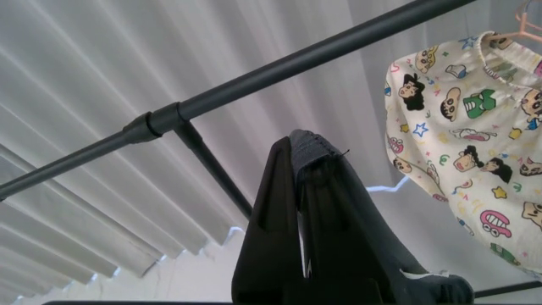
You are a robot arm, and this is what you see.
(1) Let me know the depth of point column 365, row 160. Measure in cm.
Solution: 126.9 cm
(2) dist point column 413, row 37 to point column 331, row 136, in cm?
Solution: 46.1 cm
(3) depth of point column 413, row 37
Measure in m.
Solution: 0.884 m
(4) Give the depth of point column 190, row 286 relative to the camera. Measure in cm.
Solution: 143.6 cm
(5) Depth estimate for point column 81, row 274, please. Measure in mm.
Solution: 1670 mm
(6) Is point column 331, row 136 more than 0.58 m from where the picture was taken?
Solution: yes
